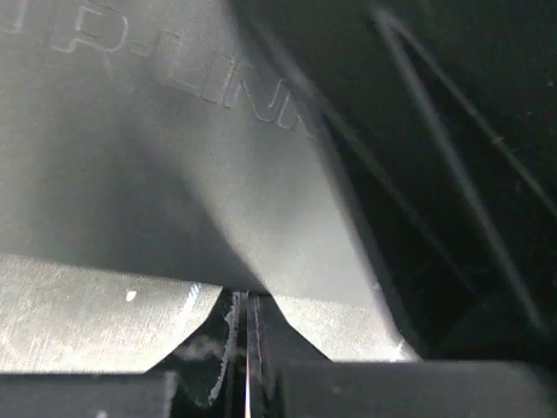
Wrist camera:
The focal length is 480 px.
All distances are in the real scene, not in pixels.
### Q: distance between point (430, 319) and point (155, 5)?
79 millimetres

### What's the camera's distance to point (225, 338)?
98 millimetres

### Which is closer to where the photo was taken from, point (425, 170) or point (241, 103)?
point (425, 170)

### Tell me the distance from the viewpoint to point (442, 255).
80 millimetres

### please estimate depth for point (86, 297)
137 millimetres

### From where this photo was taken, how far away is point (430, 319)?
77 millimetres

### What's the camera's distance to point (155, 5)?
97 millimetres

